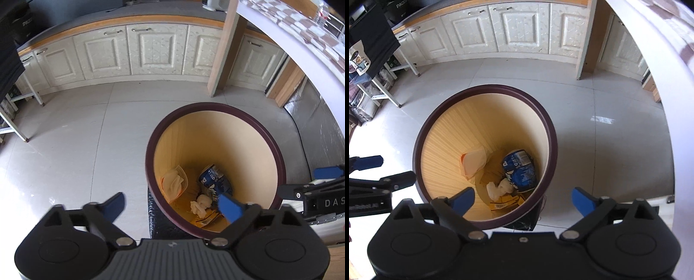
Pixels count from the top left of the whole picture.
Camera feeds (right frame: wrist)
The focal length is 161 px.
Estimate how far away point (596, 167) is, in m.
0.705
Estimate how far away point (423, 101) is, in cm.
93.9
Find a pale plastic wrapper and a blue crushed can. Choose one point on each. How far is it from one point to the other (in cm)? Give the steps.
Pale plastic wrapper: pixel (473, 161), depth ≈ 39.8 cm
Blue crushed can: pixel (520, 170), depth ≈ 39.7 cm
Offset in the image plane ≈ 12.4 cm
Depth offset = 39.8 - 39.7 = 0.1 cm
Total distance = sqrt(offset in the image plane^2 + depth offset^2) = sqrt(12.4^2 + 0.1^2) = 12.4 cm
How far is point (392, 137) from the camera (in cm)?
86.6
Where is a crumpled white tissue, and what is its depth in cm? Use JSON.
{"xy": [501, 185], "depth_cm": 41.1}
